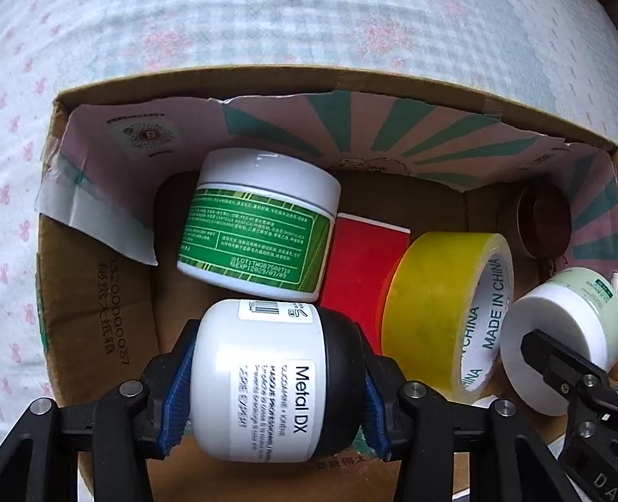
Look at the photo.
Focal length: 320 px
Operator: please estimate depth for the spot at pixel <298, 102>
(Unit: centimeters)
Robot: 10.5 cm
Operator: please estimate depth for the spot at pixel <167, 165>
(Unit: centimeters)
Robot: 14.6 cm
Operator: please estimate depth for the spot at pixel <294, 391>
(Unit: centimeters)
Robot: 6.8 cm
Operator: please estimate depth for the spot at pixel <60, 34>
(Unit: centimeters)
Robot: 15.8 cm
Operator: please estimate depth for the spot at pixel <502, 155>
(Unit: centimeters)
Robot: 14.4 cm
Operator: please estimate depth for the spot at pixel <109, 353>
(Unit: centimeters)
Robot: 11.0 cm
